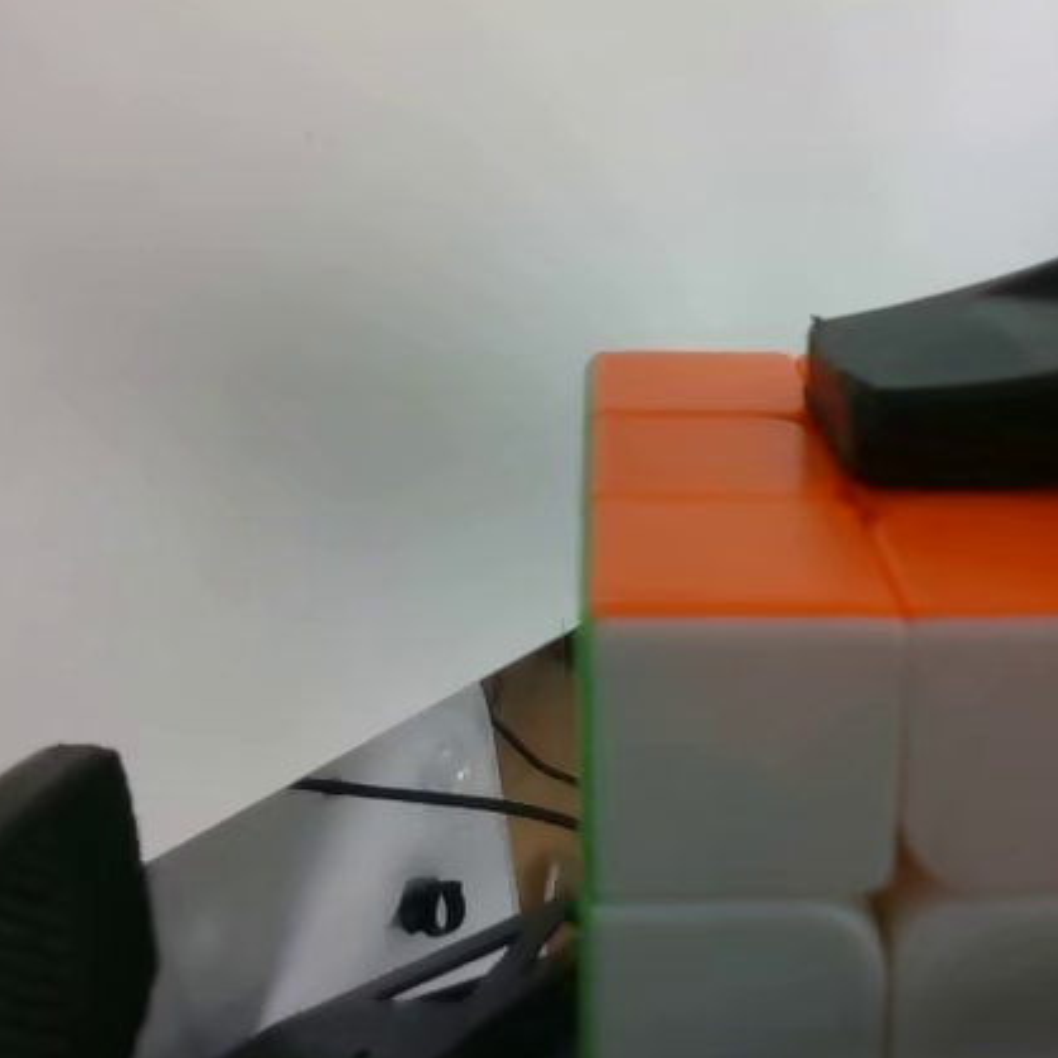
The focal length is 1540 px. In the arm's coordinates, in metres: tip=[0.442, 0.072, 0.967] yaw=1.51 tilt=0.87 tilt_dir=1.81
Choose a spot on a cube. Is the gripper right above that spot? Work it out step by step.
Cube: pixel (1036, 831)
Where the gripper would land: (761, 837)
Gap right in the picture ≈ -0.014 m (measured in the arm's xy plane; from this camera angle, the point appears right of the landing spot)
Gap up in the picture ≈ 0.013 m
Picture right, in the arm's axes = (cos(yaw), sin(yaw)) = (cos(1.51), sin(1.51)) = (0.061, 0.998)
Picture up, in the arm's axes = (-sin(yaw), cos(yaw)) = (-0.998, 0.061)
Move = gap right × picture right + gap up × picture up = -0.014 × (0.061, 0.998) + 0.013 × (-0.998, 0.061) = (-0.014, -0.013) m
Target = tip + move = (0.442, 0.072) + (-0.014, -0.013) = (0.428, 0.059) m
Distance to move = √((-0.014)² + (-0.013)²) = 0.019 m
Lined up (within 0.02 m)? 0.019 < 0.02, so yes
